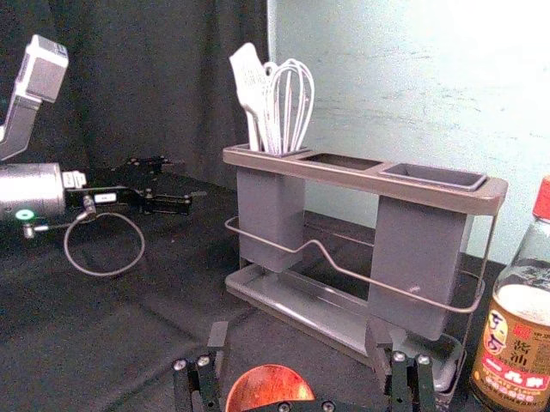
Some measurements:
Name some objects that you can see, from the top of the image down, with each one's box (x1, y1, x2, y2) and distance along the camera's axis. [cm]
1. white spatula: [229, 43, 271, 151]; 30.5 cm
2. gray utensil holder rack: [223, 145, 507, 399]; 22.6 cm
3. soy sauce bottle: [470, 175, 550, 412]; 22.5 cm
4. red wooden bowl: [226, 365, 315, 412]; 24.1 cm

